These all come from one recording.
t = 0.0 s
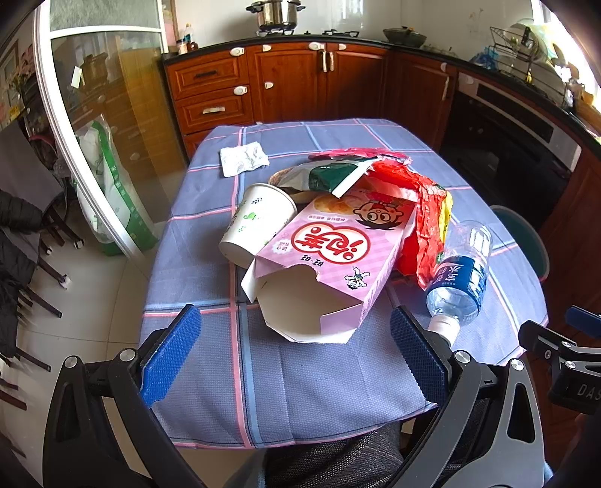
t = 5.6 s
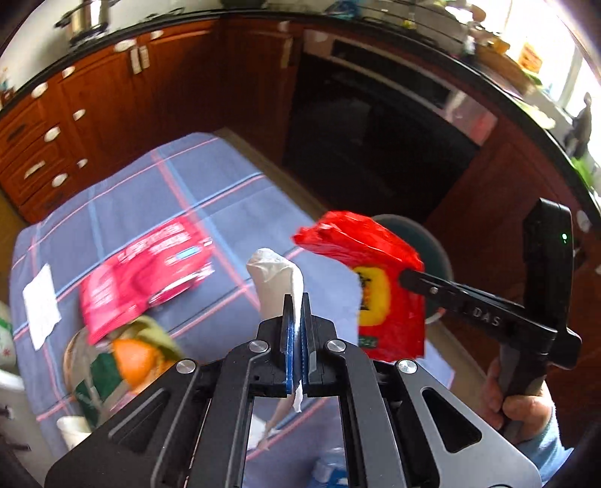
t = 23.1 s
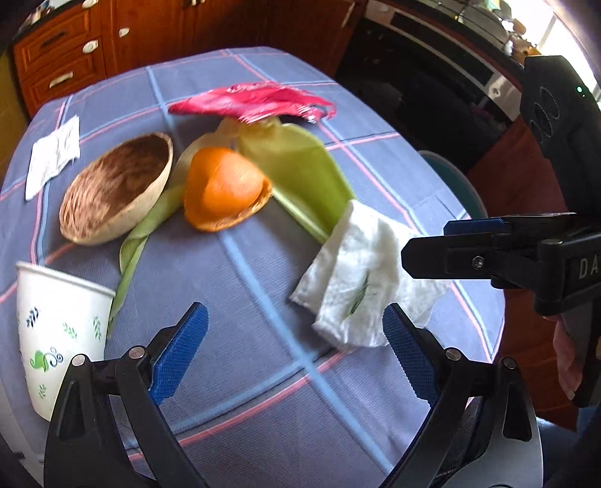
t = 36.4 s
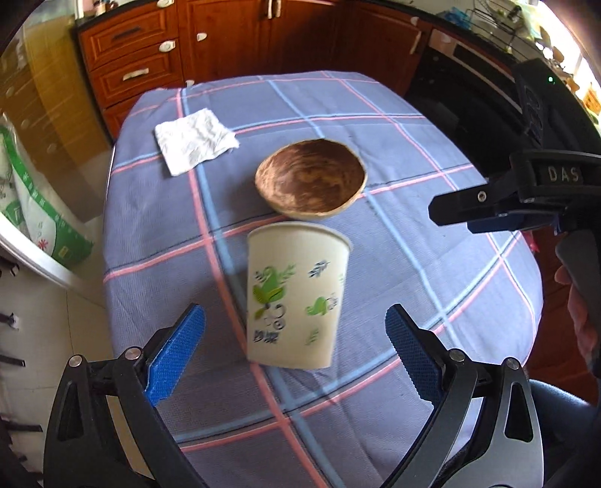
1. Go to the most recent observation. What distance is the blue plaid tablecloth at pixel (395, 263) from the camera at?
Maybe 210 millimeters.
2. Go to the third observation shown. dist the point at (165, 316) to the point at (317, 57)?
I'd say 1015 millimeters.
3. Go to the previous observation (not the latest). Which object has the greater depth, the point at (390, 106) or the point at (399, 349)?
It's the point at (390, 106).
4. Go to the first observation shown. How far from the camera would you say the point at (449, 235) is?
Somewhere near 289 millimeters.
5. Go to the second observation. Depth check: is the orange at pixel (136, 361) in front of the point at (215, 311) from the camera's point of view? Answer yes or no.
yes
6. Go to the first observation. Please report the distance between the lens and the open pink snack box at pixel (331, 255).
About 201 millimeters from the camera.
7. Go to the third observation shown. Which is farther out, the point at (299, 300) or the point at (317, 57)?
The point at (317, 57) is the farther one.
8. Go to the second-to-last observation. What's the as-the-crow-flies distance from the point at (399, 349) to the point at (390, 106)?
roughly 789 millimeters
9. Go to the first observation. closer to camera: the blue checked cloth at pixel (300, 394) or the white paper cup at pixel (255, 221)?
The blue checked cloth is in front.
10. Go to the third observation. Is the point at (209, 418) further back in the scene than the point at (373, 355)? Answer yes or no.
no
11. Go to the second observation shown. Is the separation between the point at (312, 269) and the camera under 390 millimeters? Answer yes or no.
yes
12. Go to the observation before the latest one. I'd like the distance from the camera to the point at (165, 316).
I'd say 127 millimeters.
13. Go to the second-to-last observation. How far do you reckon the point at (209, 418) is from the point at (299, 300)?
It comes to 100 millimeters.
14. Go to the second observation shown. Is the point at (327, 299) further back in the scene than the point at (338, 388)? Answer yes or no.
yes
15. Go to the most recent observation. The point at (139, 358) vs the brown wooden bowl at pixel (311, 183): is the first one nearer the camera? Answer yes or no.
yes
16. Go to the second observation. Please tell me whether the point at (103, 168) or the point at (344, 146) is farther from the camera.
That's the point at (103, 168).
